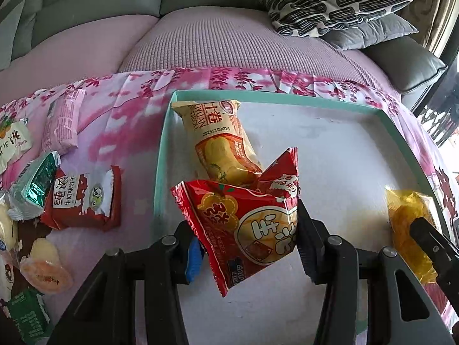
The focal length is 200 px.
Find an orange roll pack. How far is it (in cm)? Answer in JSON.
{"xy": [218, 142], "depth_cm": 13.6}
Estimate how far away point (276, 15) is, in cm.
40.5
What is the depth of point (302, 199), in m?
0.162
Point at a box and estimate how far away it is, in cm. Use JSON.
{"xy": [334, 158], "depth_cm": 20.0}
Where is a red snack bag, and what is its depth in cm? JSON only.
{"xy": [250, 221], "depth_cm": 8.5}
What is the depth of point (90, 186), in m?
0.110
